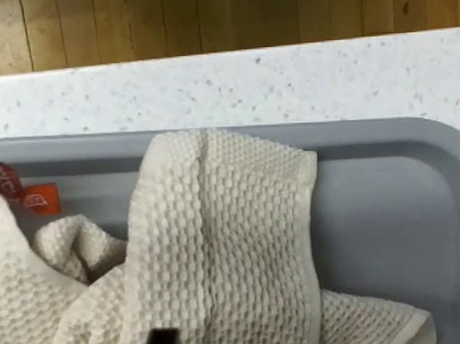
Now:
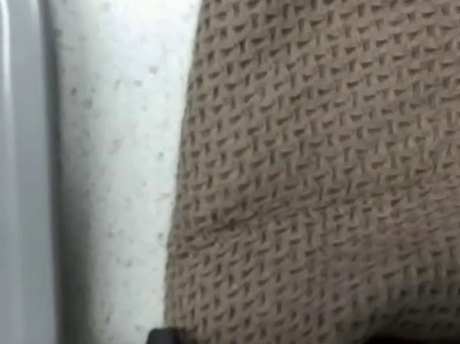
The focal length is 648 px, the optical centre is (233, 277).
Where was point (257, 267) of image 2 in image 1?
out of view
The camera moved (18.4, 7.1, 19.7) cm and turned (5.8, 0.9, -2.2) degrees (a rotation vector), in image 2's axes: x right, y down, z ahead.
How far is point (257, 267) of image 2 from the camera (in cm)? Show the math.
Match in image 1: out of view, so can't triangulate
Depth ≈ 15.3 cm
